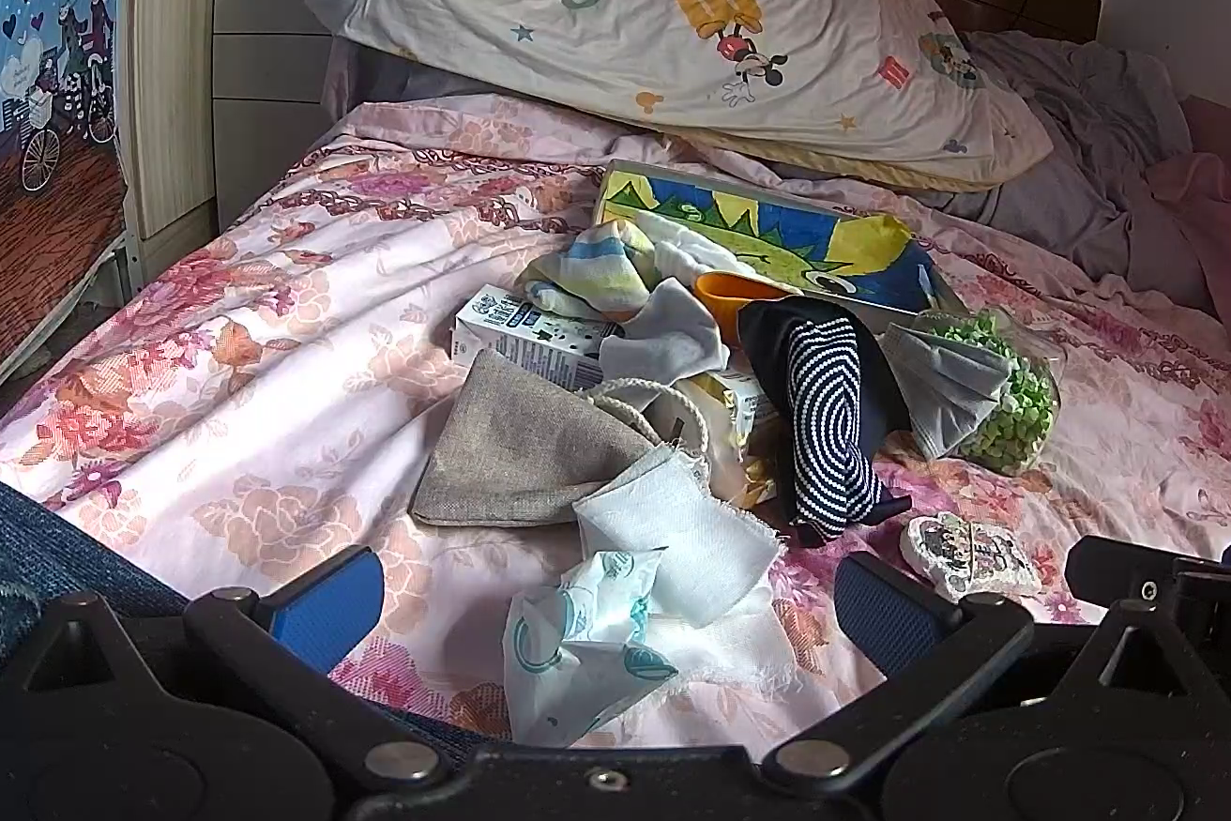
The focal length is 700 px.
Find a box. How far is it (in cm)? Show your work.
Position in the image: (561, 349)
Endpoints: (455, 318), (597, 362)
Size in pixels = sqrt((597 - 455)^2 + (362 - 318)^2) = 149 px
Real size: about 9.8 cm
Distance from the camera = focal length * real size / size in pixels = 700 * 9.8 / 149 = 46.0 cm
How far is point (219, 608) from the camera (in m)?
0.086
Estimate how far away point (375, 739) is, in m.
0.062
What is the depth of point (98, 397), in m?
0.326
